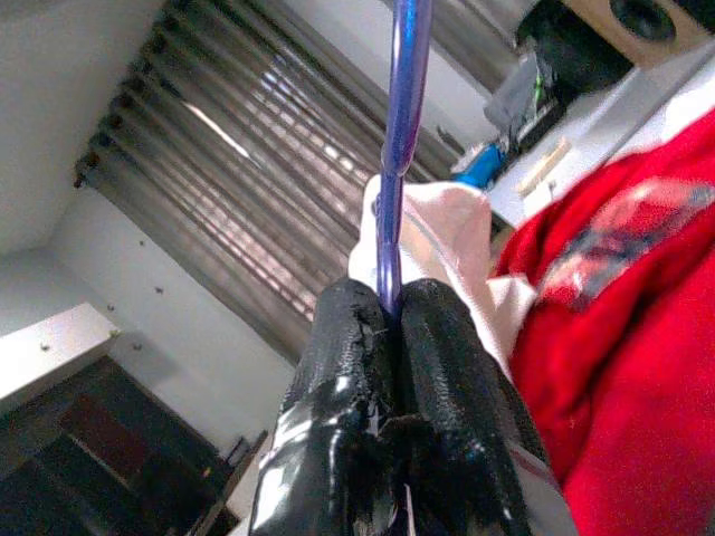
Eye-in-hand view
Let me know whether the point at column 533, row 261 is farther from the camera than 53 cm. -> no
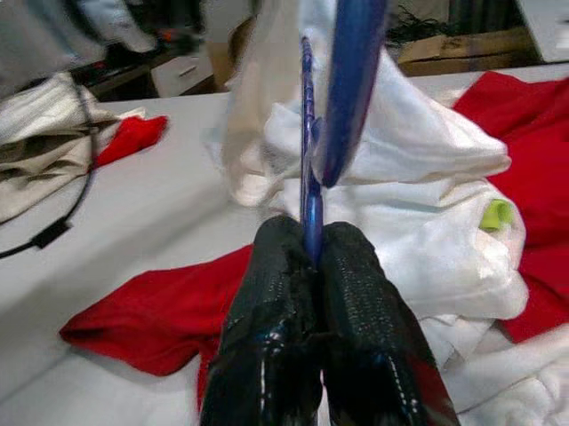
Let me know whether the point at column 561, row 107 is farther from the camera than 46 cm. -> no
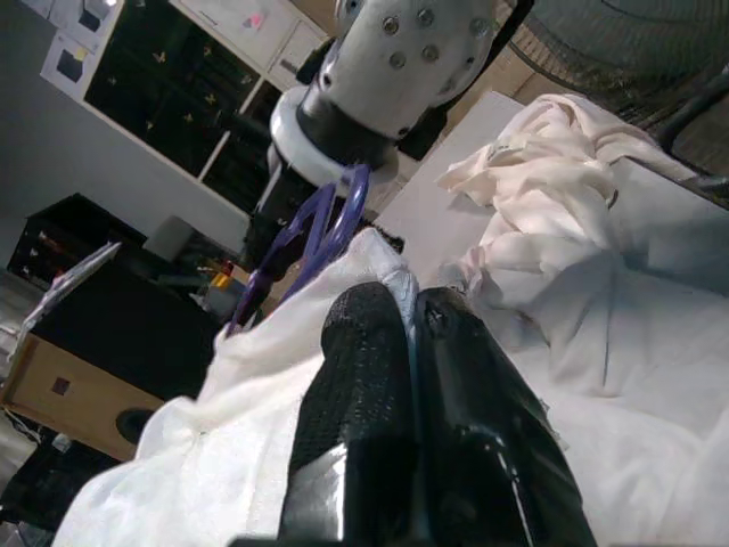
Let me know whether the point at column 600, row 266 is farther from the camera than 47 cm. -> no
